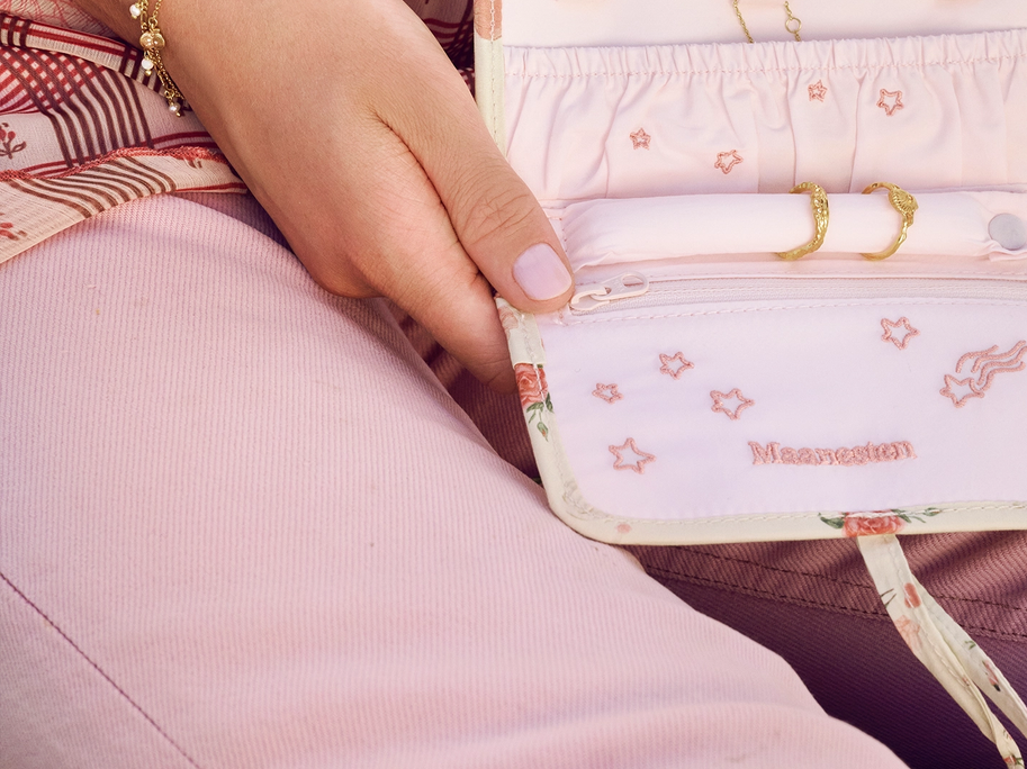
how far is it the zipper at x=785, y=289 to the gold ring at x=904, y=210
Just about 3.9cm.

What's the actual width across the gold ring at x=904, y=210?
About 2.0cm.

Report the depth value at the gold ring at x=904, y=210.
Roughly 45.5cm from the viewpoint.

